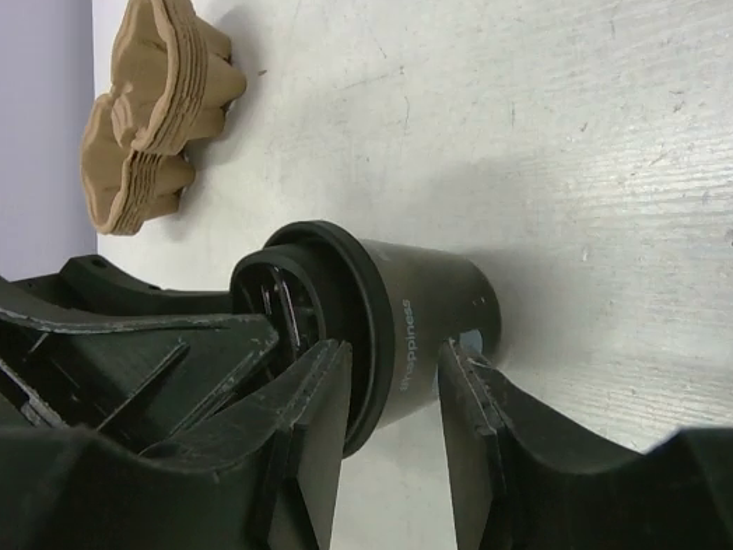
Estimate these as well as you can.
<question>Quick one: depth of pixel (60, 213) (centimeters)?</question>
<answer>~71.7 cm.</answer>
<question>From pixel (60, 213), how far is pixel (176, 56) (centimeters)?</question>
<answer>~44.8 cm.</answer>
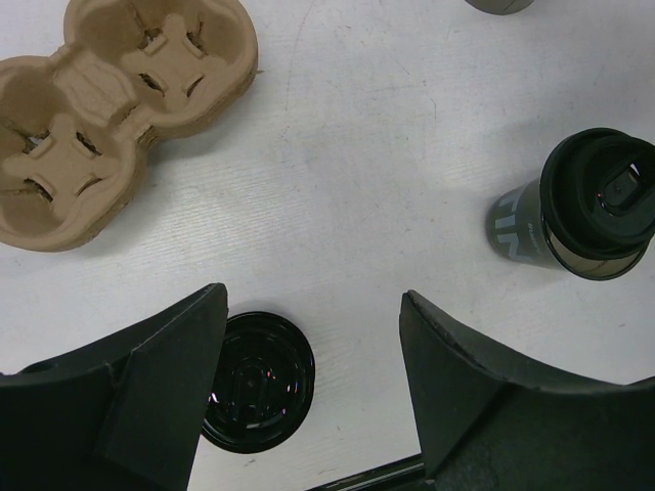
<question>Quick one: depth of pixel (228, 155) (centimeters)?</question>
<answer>~32.4 cm.</answer>
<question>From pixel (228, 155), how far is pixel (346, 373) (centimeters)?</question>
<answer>~20.3 cm.</answer>
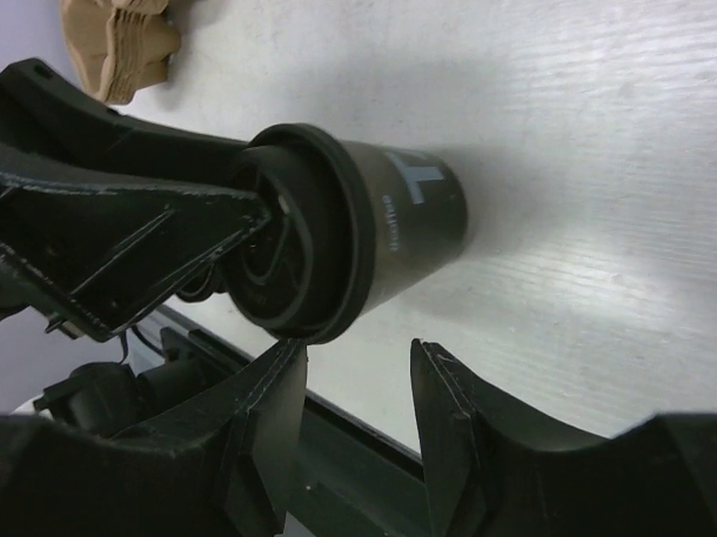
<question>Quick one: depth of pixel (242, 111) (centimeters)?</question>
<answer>~36.0 cm.</answer>
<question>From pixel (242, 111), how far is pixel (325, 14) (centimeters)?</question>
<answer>~11.3 cm.</answer>
